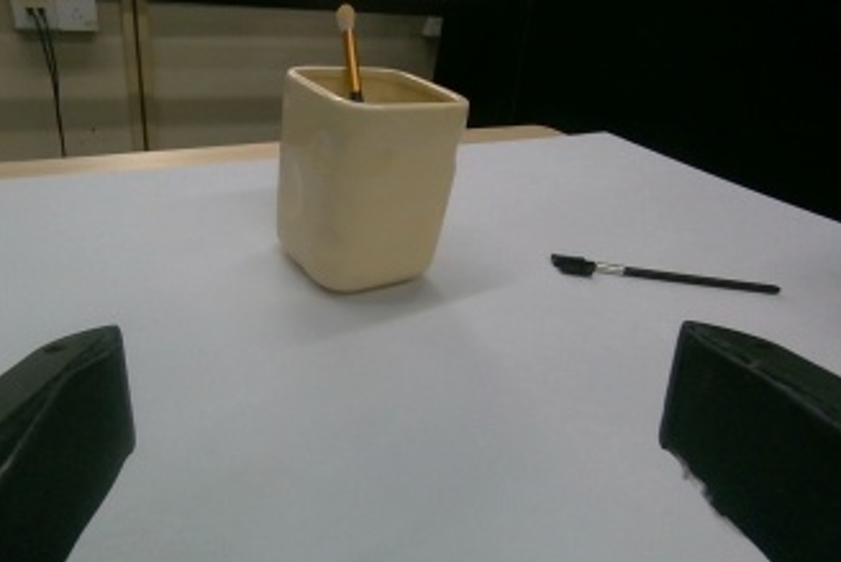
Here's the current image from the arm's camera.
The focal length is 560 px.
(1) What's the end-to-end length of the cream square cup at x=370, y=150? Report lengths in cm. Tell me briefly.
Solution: Looks like 13.5cm.
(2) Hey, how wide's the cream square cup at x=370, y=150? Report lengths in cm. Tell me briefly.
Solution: Looks like 9.6cm.
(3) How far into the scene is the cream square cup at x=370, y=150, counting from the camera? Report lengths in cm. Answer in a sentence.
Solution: The depth is 27.0cm.
